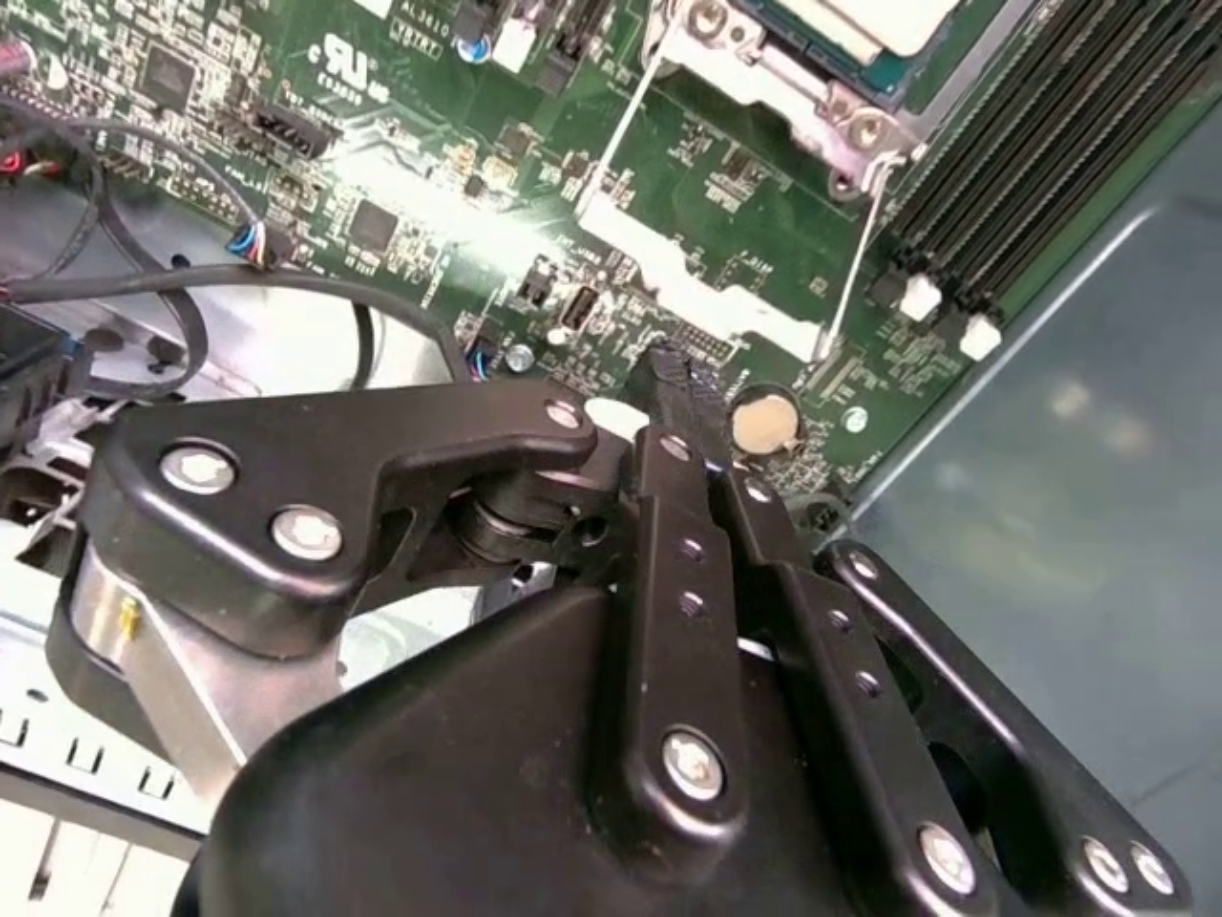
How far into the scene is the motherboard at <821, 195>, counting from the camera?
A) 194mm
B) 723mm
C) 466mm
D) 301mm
A) 194mm

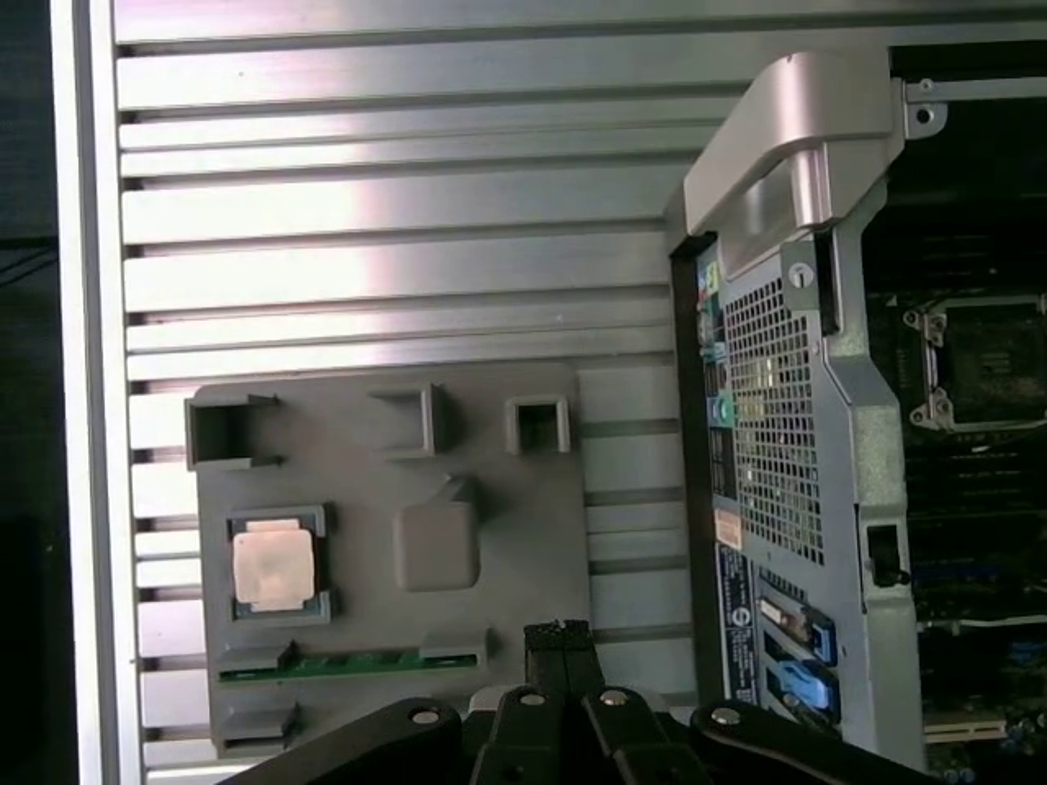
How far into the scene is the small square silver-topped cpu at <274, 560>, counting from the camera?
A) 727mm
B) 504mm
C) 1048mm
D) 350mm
D) 350mm

